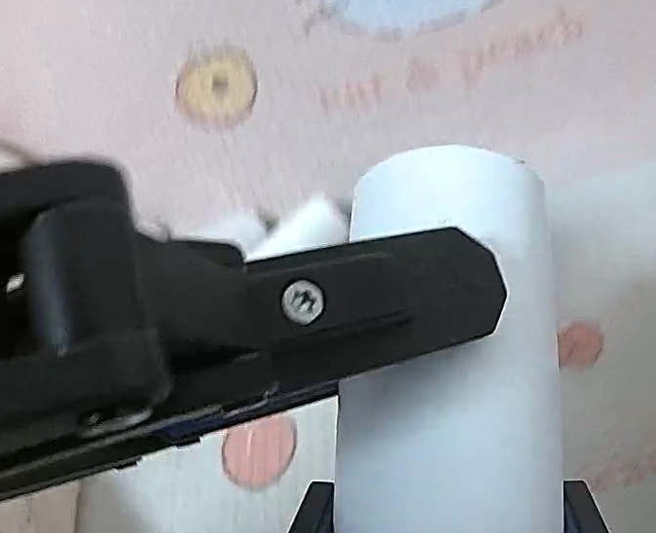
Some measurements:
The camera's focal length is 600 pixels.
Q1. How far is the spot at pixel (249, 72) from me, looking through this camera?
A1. 465 mm.

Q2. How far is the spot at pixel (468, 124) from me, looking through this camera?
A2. 463 mm.

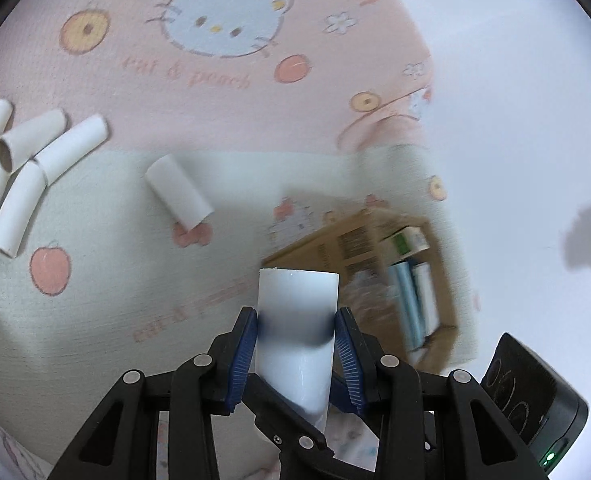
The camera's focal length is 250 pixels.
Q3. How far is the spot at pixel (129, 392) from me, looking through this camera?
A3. 54 mm.

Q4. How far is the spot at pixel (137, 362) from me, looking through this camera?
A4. 203 mm.

